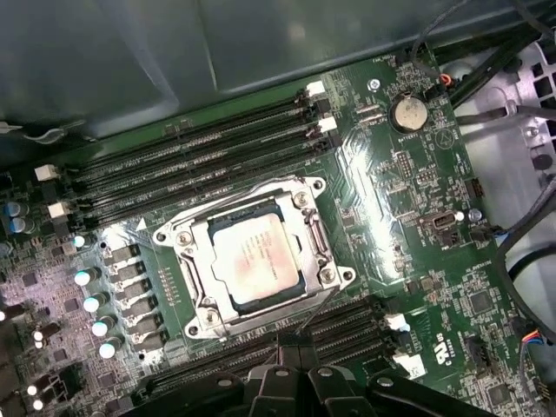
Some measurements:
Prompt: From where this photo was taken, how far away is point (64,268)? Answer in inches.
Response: 7.5 inches

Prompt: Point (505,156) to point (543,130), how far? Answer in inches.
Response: 1.1 inches

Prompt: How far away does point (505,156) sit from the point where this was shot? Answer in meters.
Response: 0.228 meters

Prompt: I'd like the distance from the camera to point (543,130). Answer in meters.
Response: 0.225 meters

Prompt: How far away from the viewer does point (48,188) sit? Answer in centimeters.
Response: 17.5 centimeters

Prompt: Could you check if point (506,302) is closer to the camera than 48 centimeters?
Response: Yes

